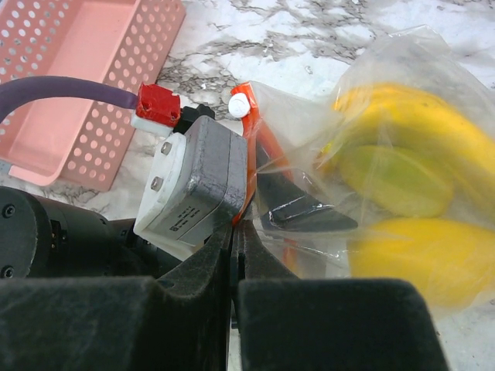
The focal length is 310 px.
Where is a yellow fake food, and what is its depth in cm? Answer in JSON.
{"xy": [404, 182], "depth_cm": 26.1}
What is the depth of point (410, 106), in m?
0.255
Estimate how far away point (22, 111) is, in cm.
43.4
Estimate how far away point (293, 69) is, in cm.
35.1
